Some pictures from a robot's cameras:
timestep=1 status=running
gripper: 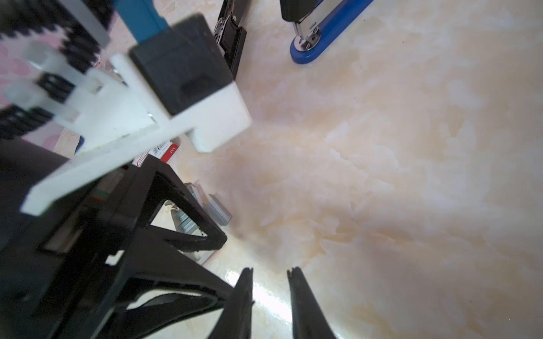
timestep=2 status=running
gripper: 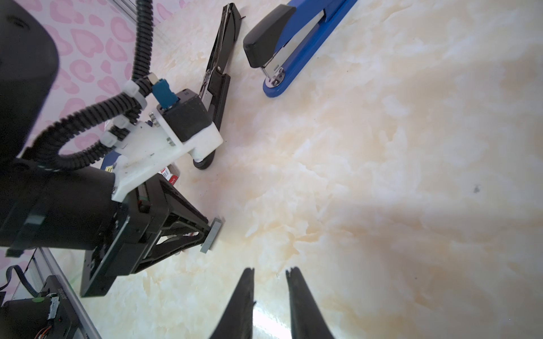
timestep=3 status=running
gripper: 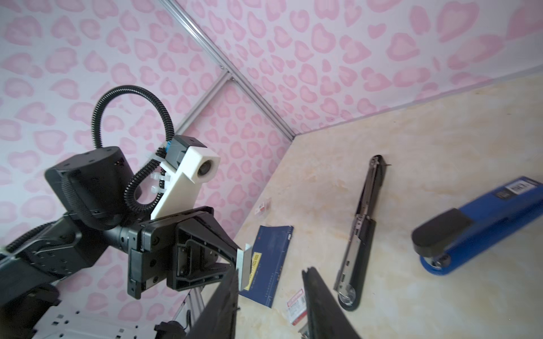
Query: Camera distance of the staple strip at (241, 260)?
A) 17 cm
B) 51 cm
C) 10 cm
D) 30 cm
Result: A)
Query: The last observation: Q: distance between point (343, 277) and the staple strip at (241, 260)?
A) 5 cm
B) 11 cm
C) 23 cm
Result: C)
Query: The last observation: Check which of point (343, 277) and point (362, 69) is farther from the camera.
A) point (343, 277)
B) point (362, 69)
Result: B)
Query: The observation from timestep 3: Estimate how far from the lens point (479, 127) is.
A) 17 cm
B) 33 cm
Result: B)
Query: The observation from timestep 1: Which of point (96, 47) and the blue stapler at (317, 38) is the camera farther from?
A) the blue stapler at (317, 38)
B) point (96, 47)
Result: A)
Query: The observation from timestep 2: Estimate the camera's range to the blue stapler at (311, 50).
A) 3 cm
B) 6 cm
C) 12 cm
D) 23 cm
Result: D)
